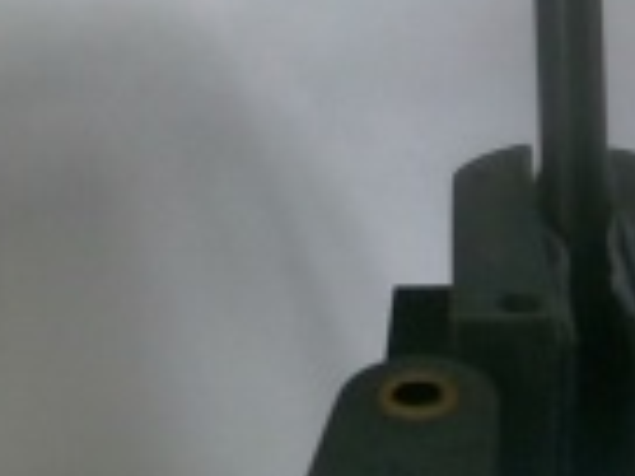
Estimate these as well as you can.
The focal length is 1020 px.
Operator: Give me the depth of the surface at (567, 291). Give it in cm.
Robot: Around 8.5 cm.
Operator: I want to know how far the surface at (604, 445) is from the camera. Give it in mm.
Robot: It's roughly 85 mm from the lens.
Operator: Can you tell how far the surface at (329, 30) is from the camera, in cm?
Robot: 30.3 cm or so.
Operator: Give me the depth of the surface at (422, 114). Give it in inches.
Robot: I'd say 10.4 in.
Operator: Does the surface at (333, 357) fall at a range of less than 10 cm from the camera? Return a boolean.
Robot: False
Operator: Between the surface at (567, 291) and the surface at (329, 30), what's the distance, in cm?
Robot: About 22.9 cm apart.
